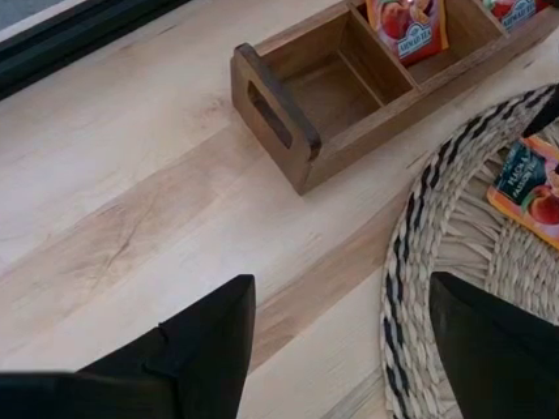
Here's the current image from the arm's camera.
Aligning the fingers with the wooden tray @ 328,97, as seen in the wrist camera, takes a vertical move of 4cm up.
The side of the gripper that the orange tea sachet @ 555,202 is on is the right.
The remaining forward travel before the fingers are even with the orange tea sachet @ 555,202 is 17cm.
The wooden tray is at a depth of 28cm.
